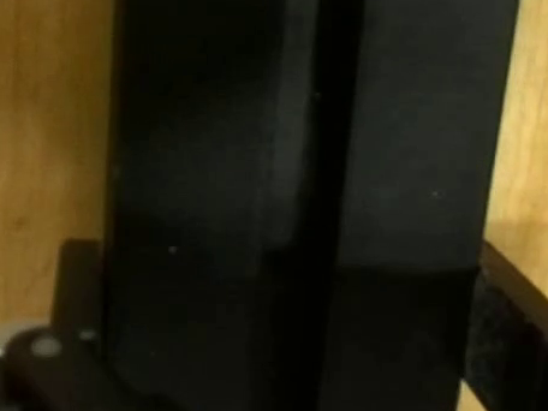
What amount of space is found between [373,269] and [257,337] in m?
0.022

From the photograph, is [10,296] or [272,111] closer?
[272,111]

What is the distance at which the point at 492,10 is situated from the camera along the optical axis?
0.472ft

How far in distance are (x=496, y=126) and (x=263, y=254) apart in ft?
0.140

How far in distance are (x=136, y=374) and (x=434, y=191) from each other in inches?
2.26

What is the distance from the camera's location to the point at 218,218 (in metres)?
0.143

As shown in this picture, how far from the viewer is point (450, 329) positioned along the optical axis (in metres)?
0.159

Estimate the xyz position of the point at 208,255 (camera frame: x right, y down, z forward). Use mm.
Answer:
(-11, 8, 144)

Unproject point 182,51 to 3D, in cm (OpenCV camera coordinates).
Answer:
(-1.4, -2.4, 13.4)

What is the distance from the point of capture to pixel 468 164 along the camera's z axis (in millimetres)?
151

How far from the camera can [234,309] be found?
0.486ft

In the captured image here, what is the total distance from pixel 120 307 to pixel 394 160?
0.050 m

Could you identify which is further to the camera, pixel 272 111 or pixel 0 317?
pixel 0 317

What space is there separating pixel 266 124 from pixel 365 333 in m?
0.040

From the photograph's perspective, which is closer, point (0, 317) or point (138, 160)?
point (138, 160)

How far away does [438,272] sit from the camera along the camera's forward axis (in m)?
0.155

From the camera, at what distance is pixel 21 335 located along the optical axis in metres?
0.120

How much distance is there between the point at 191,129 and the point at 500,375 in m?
0.063

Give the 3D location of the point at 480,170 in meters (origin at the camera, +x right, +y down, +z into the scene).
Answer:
(0.033, -0.006, 0.152)

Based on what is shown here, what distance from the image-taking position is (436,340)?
0.159 meters

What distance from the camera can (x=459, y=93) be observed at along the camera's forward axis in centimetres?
14.7
